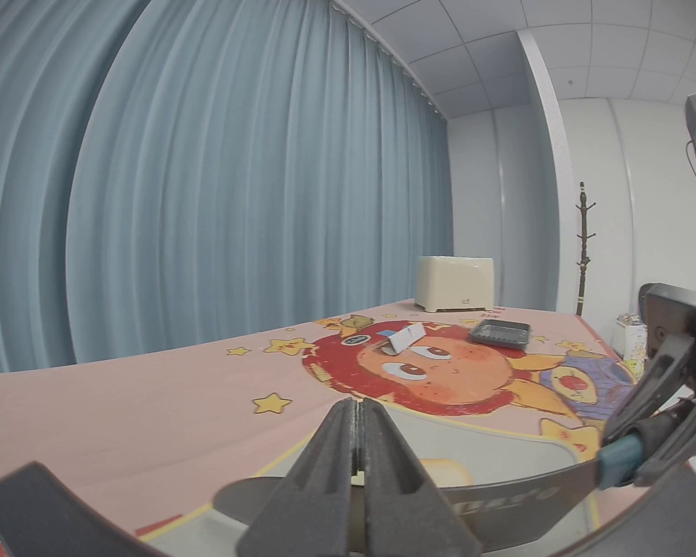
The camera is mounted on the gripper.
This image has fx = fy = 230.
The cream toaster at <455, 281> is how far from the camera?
626 millimetres.
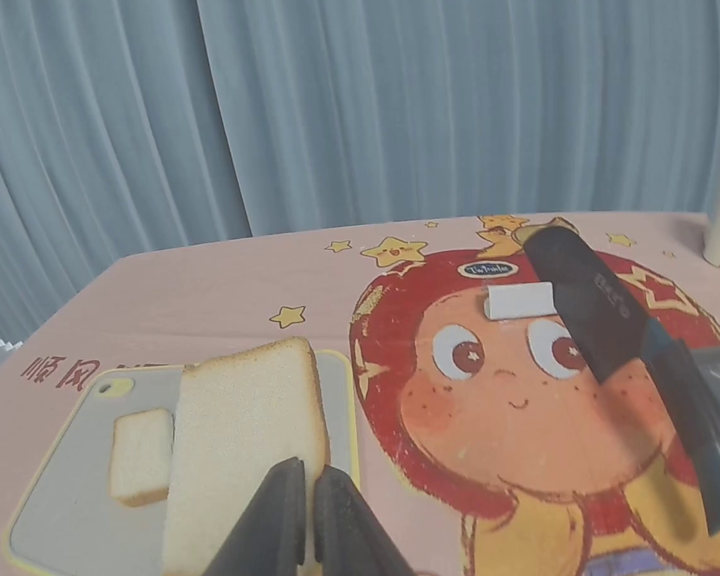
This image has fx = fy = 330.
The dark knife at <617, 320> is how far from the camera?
196 millimetres.
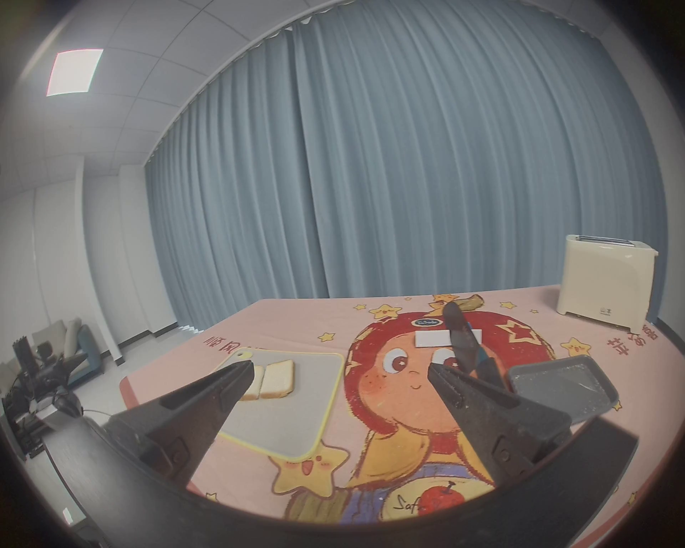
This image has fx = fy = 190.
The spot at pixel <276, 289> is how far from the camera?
1349 millimetres.
